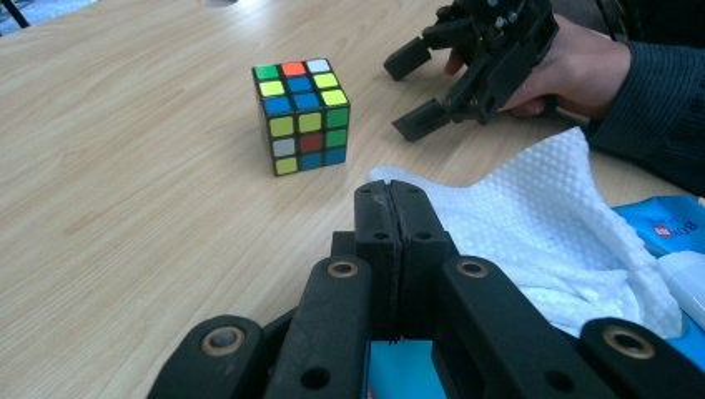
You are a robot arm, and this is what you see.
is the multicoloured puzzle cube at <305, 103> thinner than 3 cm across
No
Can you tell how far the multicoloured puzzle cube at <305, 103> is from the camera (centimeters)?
23.2 cm
